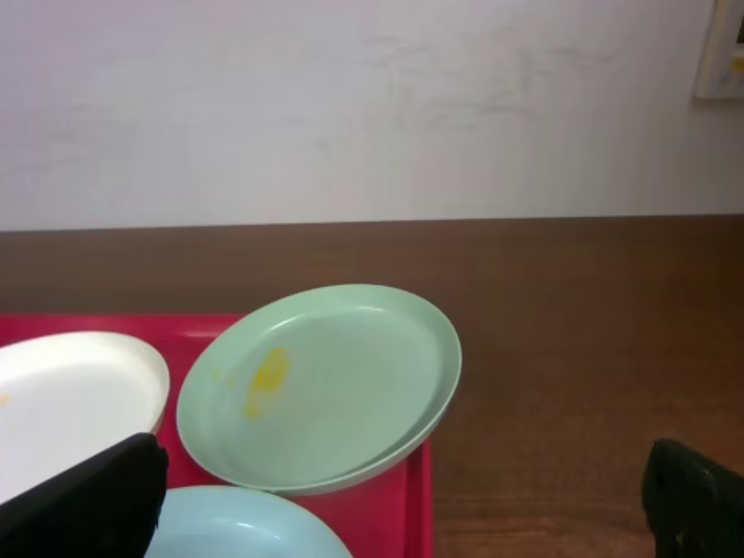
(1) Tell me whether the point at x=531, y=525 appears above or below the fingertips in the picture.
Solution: below
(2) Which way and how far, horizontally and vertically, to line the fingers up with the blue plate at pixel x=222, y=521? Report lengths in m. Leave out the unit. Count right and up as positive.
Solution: -0.09, -0.15
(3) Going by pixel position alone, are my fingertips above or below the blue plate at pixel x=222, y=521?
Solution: above
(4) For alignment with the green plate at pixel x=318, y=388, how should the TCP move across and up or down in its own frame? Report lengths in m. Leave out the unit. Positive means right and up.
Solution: -0.06, -0.14
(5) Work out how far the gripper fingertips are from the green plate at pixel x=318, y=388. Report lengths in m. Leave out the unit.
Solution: 0.26
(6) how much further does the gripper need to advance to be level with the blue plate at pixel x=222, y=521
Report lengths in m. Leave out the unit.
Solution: 0.11
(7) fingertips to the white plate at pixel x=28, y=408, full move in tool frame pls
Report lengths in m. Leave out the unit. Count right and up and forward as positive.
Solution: -0.26, -0.16, 0.20
